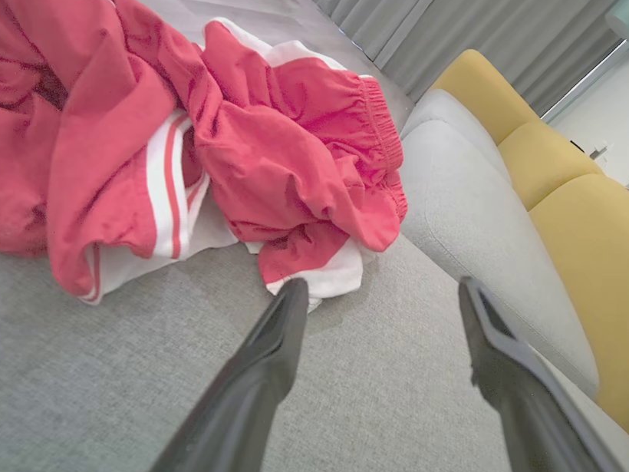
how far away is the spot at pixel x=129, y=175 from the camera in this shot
7.3 inches.

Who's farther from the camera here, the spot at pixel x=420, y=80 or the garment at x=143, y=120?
The spot at pixel x=420, y=80.

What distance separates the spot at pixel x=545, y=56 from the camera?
116.7 inches.

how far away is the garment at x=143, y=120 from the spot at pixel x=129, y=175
1.1 inches.

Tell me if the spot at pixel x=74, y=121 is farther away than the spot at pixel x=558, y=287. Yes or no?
No.

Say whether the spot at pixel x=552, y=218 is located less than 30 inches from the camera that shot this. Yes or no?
No.

